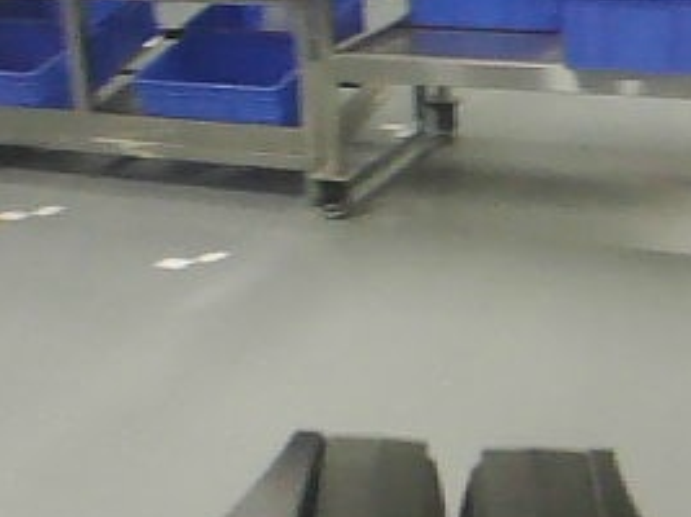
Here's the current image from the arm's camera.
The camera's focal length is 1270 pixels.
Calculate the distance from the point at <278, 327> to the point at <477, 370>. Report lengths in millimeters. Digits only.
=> 410
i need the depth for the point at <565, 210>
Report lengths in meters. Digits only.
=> 2.809
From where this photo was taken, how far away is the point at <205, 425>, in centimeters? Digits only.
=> 208.3
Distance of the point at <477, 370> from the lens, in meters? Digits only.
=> 2.219
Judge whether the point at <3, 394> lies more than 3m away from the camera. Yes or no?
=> No.
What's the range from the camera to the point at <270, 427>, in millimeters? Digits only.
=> 2099
